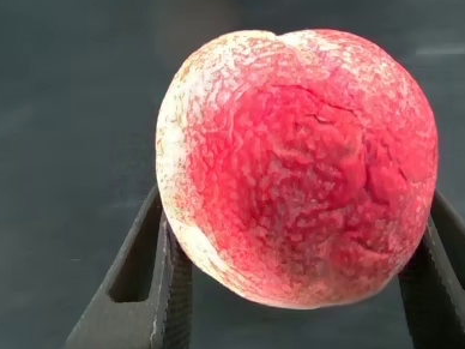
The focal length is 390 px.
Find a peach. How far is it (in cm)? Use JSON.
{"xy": [299, 133], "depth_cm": 6.5}
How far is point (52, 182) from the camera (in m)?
0.172
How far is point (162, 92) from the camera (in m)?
0.173
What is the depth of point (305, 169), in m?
0.065
